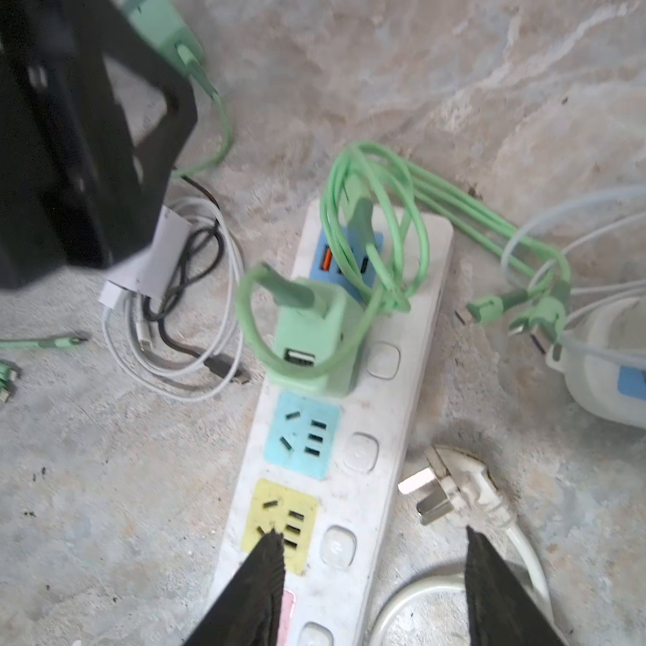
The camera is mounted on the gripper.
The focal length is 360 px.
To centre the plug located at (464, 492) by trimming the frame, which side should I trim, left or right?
Left
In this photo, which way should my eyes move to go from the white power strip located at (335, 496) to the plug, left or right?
Right
